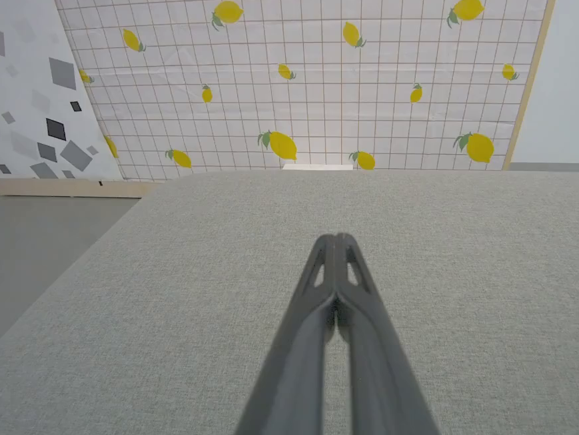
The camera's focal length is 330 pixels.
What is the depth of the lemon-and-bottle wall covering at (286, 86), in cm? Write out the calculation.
Physical span ≈ 123.6 cm
Edge pixels: (86, 86), (524, 86)
Span in pixels = 524 − 86 = 438 px
Distance from the camera = focal length × physical span ÷ span in pixels = 330 × 123.6 ÷ 438 = 93.1 cm
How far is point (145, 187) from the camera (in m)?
1.139
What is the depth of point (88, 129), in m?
1.020
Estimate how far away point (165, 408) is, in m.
0.214
